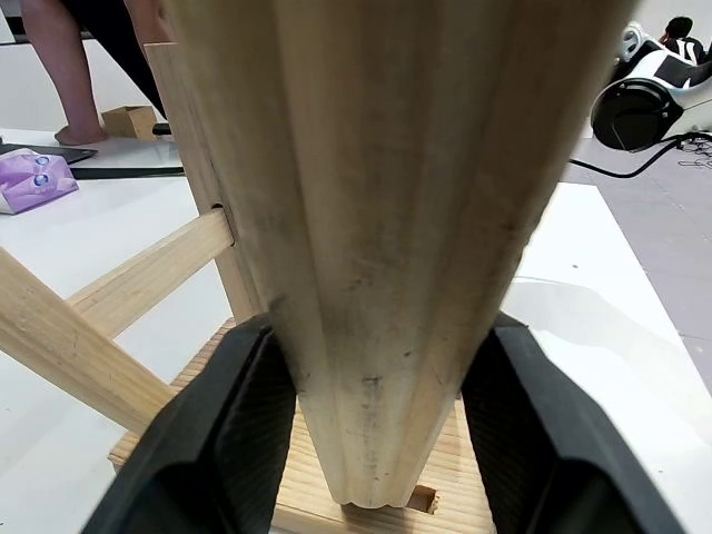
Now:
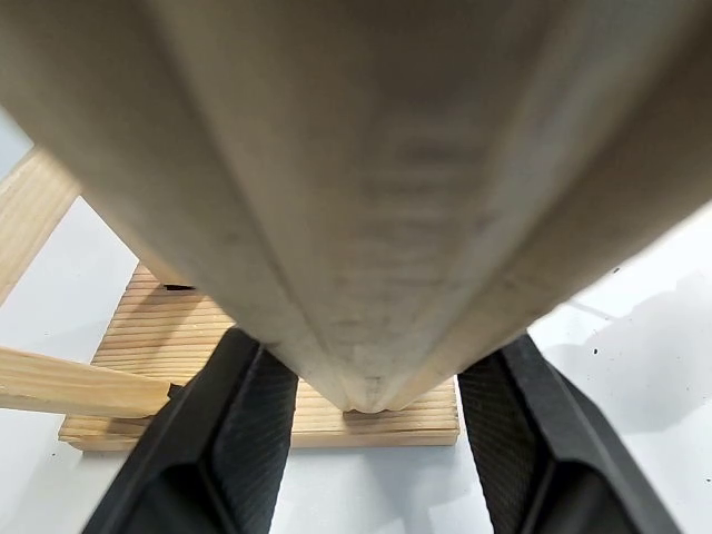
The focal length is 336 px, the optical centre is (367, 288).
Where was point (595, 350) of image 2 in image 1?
hidden
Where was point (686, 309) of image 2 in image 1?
[586, 358]
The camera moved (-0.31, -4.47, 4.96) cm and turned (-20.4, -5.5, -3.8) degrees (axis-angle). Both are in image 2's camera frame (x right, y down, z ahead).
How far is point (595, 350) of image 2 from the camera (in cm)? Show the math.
Match in image 1: hidden, so can't triangulate
Depth by eye: about 22.3 cm
